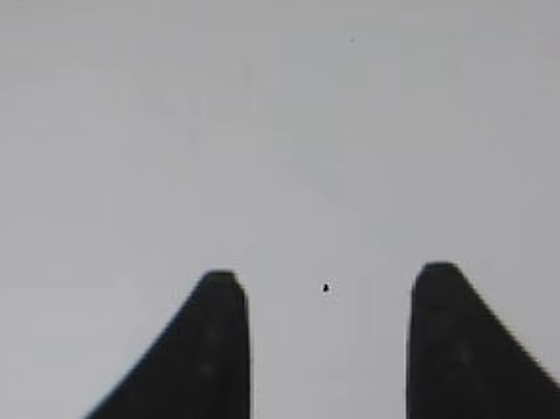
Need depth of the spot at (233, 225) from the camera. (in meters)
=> Maybe 0.390 m.
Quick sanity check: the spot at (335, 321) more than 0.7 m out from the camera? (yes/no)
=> no
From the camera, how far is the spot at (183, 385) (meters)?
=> Depth: 0.091 m.
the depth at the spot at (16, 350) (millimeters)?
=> Depth: 366 mm.
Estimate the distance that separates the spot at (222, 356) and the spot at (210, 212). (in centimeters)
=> It comes to 30.0 cm.
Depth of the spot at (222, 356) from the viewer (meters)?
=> It's 0.096 m away.
